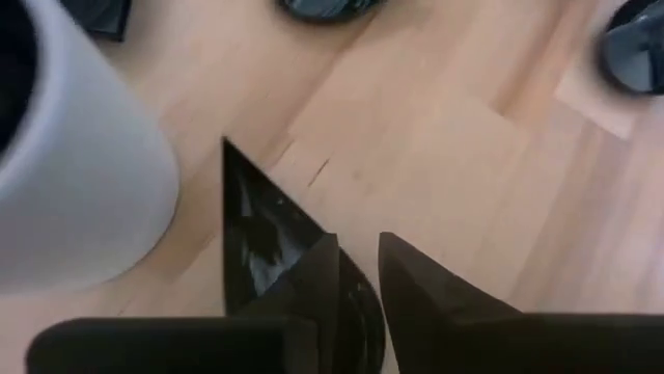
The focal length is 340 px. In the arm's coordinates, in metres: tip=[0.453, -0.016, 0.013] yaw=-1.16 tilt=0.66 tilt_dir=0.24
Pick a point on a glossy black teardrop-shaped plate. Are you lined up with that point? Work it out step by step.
Glossy black teardrop-shaped plate: at (273, 234)
Where the gripper would land, going straight down: (349, 254)
Gap right in the image ~ -0.029 m
Gap up in the image ~ 0.006 m
Image right, in the arm's axes = (cos(yaw), sin(yaw)) = (cos(-1.16), sin(-1.16)) = (0.399, -0.917)
Image up, in the arm's axes = (-sin(yaw), cos(yaw)) = (0.917, 0.399)
Move = gap right * image right + gap up * image up = -0.029 * (0.399, -0.917) + 0.006 * (0.917, 0.399) = (-0.006, 0.029) m
Target = tip + move = (0.453, -0.016) + (-0.006, 0.029) = (0.447, 0.013) m
Length of the move = sqrt((-0.006)**2 + 0.029**2) = 0.030 m
Lined up (within 0.02 m)? 0.030 >= 0.02, so no
